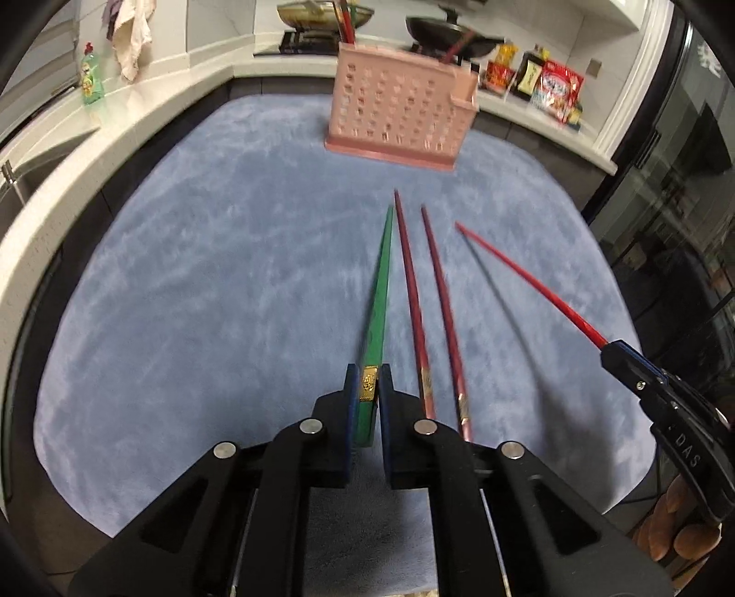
1. Note to self: check how much farther the surface at <305, 266> is from the camera than the surface at <164, 460>.
A: 0.100 m
B: 0.224 m
C: 0.335 m
D: 0.150 m
A
2. Note to self: check how much farther the surface at <539, 276> is from the camera than the surface at <530, 489>.
A: 2.058 m
B: 0.227 m
C: 0.987 m
D: 0.474 m
B
3. Note to self: check how much farther the surface at <506, 131> is from the camera than the surface at <341, 102>.
A: 0.389 m
B: 0.254 m
C: 0.166 m
D: 0.594 m
A
4. Checking: how far is the surface at <361, 300> from my camera right now?
A: 1.729 m
B: 0.430 m
C: 0.214 m
D: 0.862 m
C
